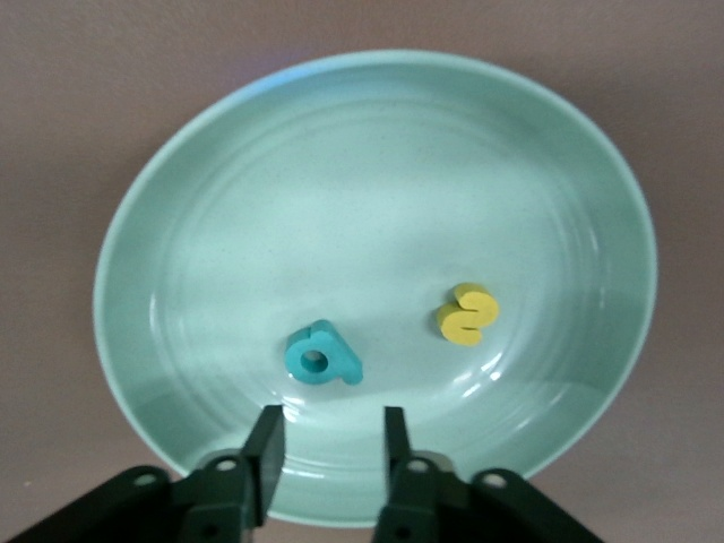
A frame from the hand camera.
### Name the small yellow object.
A toy letter or number

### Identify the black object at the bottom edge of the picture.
It is the robot's two-fingered gripper.

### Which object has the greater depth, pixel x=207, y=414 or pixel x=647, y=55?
pixel x=207, y=414

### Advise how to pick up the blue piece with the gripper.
Pinch it gently by its sides

